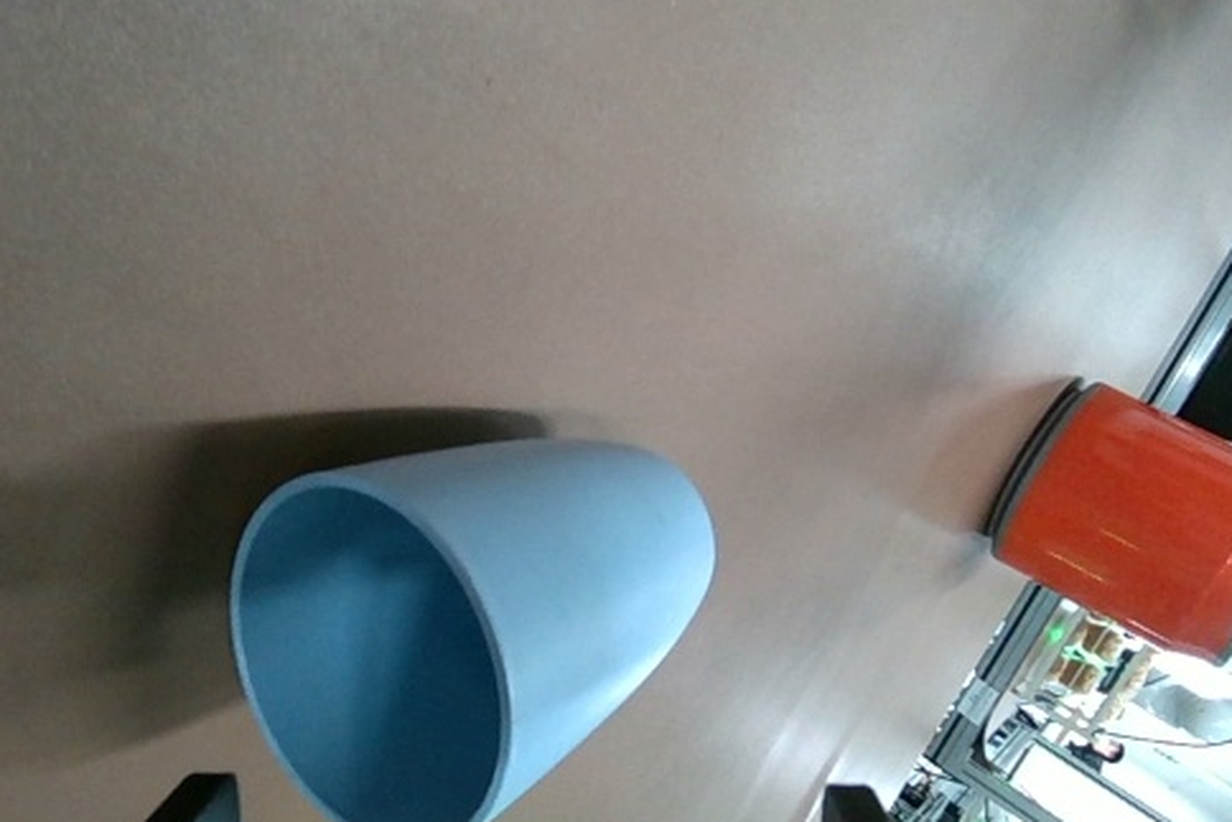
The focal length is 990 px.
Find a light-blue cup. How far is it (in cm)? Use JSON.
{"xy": [428, 680], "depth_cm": 23.4}
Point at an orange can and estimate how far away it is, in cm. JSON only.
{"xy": [1136, 515], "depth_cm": 77.5}
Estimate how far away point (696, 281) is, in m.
0.294
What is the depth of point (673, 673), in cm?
44.4
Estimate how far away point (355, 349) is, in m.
0.198
